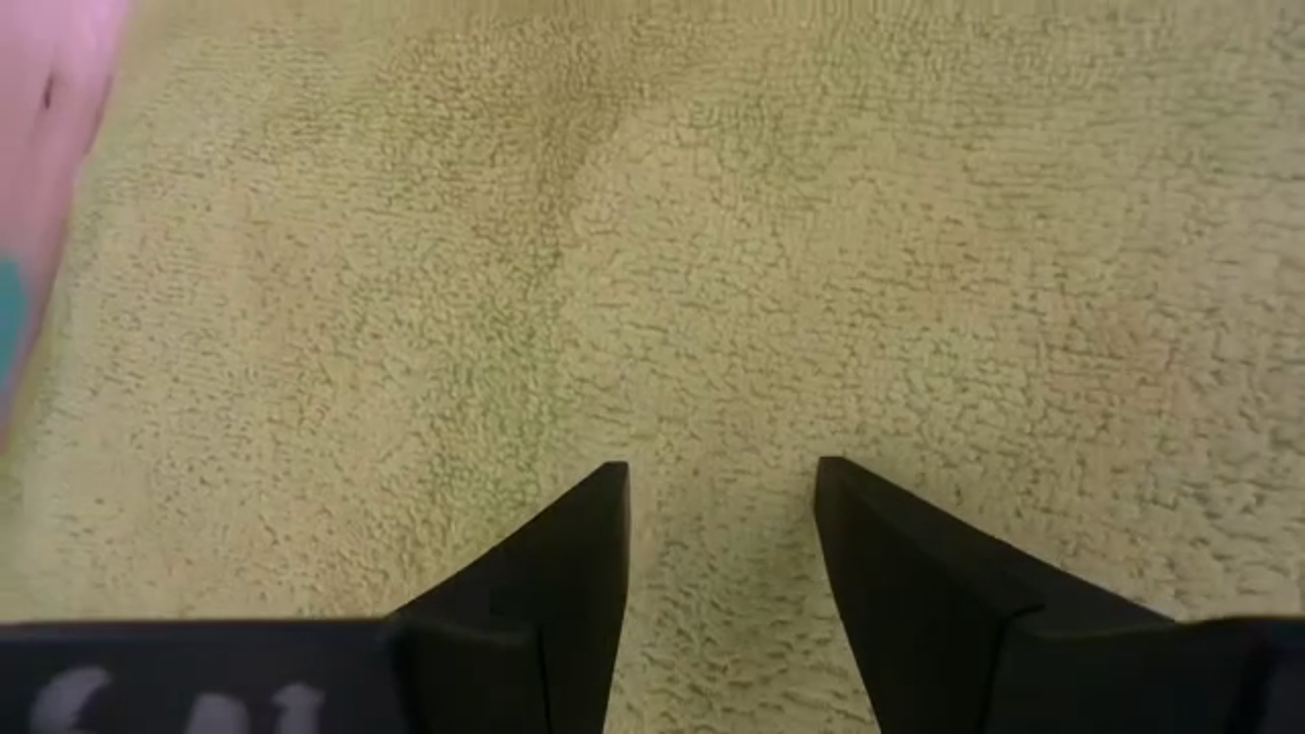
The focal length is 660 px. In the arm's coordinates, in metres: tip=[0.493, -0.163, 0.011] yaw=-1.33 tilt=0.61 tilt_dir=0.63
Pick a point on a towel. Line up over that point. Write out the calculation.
Towel: at (500, 243)
Going straight down, the gripper lands at: (728, 490)
Offset right in the picture ≈ -0.047 m
Offset up in the picture ≈ 0.052 m
Picture right, in the arm's axes = (cos(yaw), sin(yaw)) = (cos(-1.33), sin(-1.33)) = (0.238, -0.971)
Picture up, in the arm's axes = (-sin(yaw), cos(yaw)) = (0.971, 0.238)
Move = offset right × picture right + offset up × picture up = -0.047 × (0.238, -0.971) + 0.052 × (0.971, 0.238) = (0.039, 0.058) m
Target = tip + move = (0.493, -0.163) + (0.039, 0.058) = (0.532, -0.105) m
Distance to move = √(0.039² + 0.058²) = 0.070 m
Lined up before the move (within 0.02 m)? 0.070 ≥ 0.02, so no
